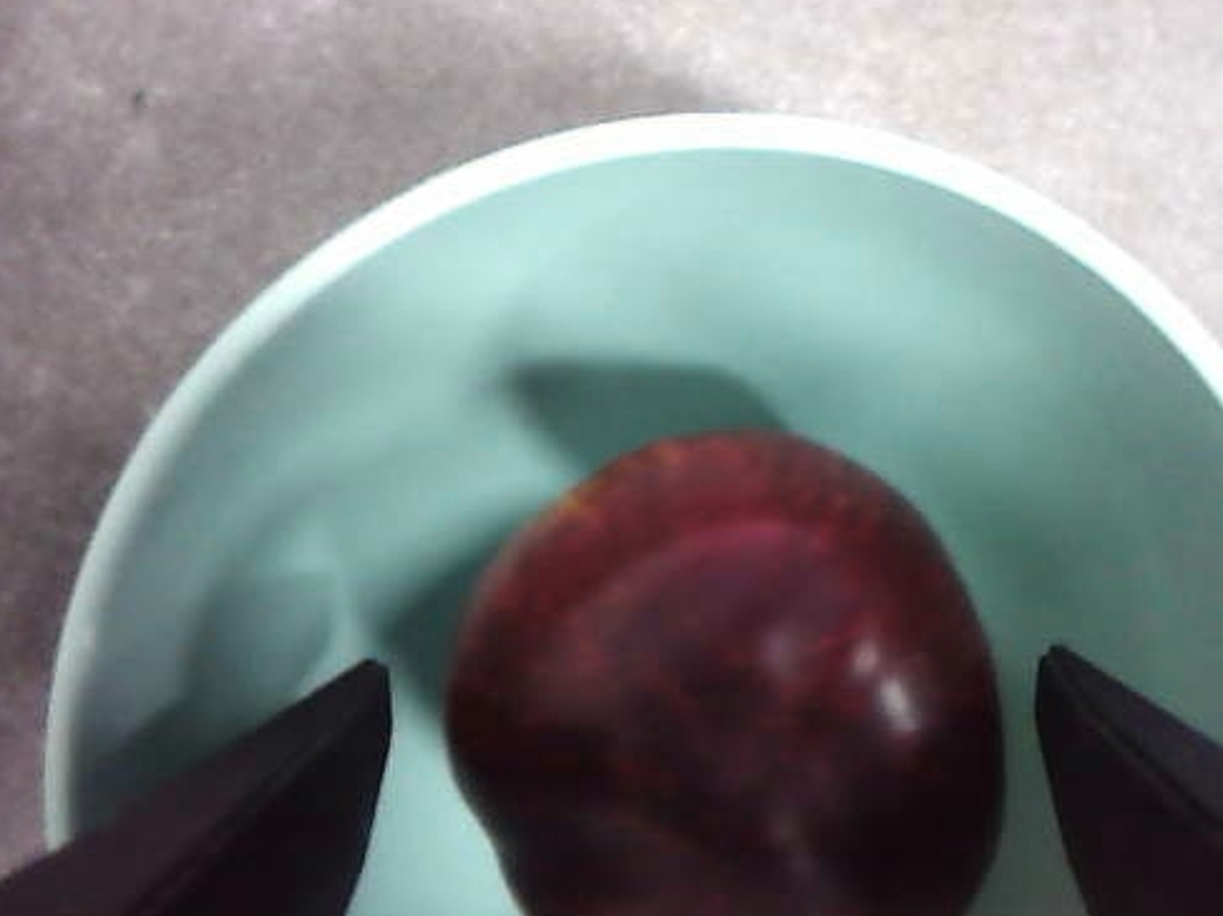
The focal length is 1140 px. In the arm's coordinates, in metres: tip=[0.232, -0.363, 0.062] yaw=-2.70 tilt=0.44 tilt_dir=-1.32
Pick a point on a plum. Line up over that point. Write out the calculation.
Plum: at (725, 728)
Going straight down, the gripper lands at: (727, 686)
Gap right in the image: about -0.001 m
Gap up in the image: about 0.000 m
Image right, in the arm's axes = (cos(yaw), sin(yaw)) = (cos(-2.70), sin(-2.70)) = (-0.904, -0.427)
Image up, in the arm's axes = (-sin(yaw), cos(yaw)) = (0.427, -0.904)
Move = gap right * image right + gap up * image up = -0.001 * (-0.904, -0.427) + 0.000 * (0.427, -0.904) = (0.001, 0.000) m
Goal = tip + move = (0.232, -0.363) + (0.001, 0.000) = (0.233, -0.363) m
Distance to move = sqrt(0.001^2 + 0.000^2) = 0.001 m
Lined up before the move (within 0.02 m)? 0.001 < 0.02, so yes
